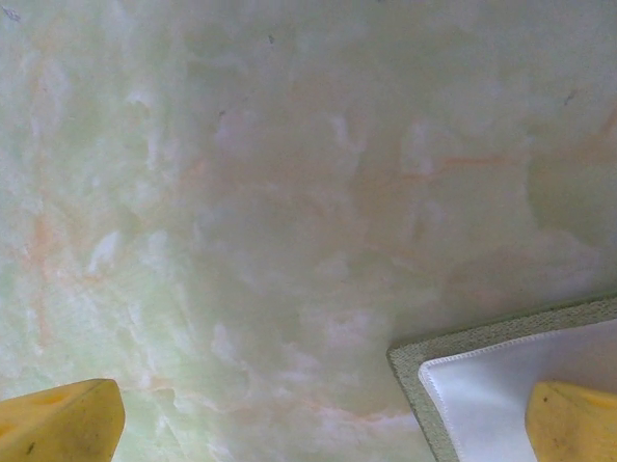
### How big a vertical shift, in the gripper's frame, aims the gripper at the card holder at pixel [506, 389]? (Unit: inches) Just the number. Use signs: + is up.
-0.2

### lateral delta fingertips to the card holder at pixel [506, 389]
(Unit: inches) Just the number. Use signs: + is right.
1.8

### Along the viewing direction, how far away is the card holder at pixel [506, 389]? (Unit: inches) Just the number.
3.9

